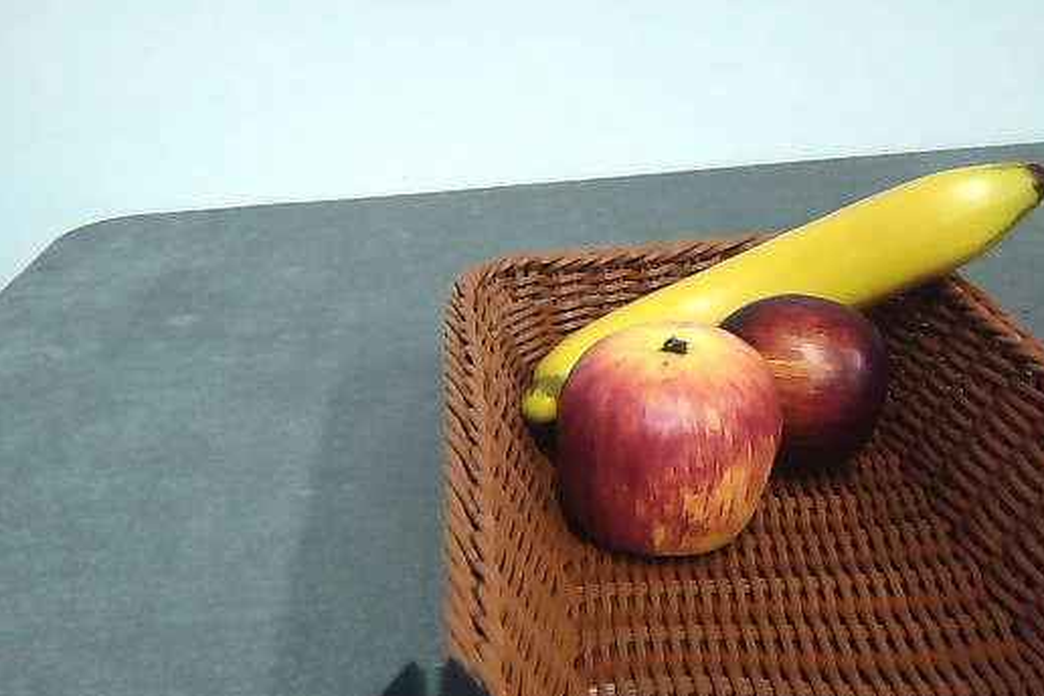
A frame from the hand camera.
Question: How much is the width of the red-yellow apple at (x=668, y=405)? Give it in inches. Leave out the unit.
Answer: 2.7

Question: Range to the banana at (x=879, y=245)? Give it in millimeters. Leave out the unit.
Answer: 332

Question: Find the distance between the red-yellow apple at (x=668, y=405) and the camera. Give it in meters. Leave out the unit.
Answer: 0.270

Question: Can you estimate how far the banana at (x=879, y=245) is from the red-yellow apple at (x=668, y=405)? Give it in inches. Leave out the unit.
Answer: 5.0

